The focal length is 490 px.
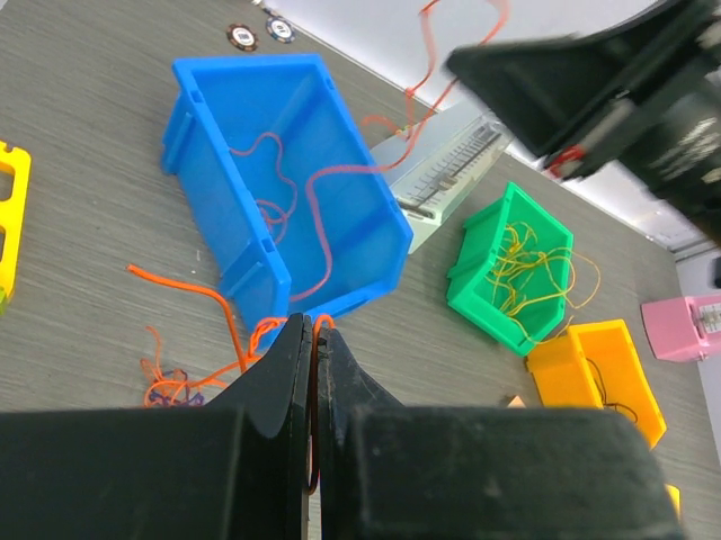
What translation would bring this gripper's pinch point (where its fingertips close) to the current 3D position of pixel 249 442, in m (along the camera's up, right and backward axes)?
(0.004, 0.005, 0.109)

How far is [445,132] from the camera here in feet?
1.53

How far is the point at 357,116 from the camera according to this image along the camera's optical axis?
25.23 inches

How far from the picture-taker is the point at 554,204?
2.702 feet

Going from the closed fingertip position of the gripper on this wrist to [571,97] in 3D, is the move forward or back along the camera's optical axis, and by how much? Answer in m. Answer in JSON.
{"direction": "forward", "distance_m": 0.118}

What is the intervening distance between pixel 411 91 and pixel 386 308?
0.36 metres

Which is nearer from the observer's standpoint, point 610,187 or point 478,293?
point 478,293

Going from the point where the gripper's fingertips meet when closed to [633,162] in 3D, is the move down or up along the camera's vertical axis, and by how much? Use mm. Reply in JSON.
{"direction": "up", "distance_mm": 74}

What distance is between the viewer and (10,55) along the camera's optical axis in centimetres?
41.7

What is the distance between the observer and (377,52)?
0.69m

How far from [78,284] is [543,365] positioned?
0.53 m

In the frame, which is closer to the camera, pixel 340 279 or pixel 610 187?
pixel 340 279

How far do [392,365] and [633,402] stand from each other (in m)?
0.33

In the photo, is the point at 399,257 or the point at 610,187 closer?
the point at 399,257

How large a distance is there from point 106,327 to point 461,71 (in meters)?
0.33

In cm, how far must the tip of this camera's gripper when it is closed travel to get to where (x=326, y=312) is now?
28.9

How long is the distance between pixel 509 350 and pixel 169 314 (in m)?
0.42

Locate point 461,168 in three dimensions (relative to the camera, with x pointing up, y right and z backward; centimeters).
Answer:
(10.0, 9.8, -48.6)

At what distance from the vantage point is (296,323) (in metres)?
0.13

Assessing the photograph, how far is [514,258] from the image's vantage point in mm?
654

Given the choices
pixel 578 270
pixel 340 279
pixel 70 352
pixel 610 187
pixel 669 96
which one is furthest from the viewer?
pixel 610 187

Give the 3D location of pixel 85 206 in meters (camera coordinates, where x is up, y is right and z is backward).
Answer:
(0.056, -0.241, -0.407)

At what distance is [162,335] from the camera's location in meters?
0.40

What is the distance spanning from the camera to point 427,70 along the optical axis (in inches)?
27.90

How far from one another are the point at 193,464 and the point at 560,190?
89.9 centimetres

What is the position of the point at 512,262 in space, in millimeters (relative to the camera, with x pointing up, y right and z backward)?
(9, 197, -653)

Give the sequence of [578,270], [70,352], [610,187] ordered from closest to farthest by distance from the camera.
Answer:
[70,352]
[578,270]
[610,187]
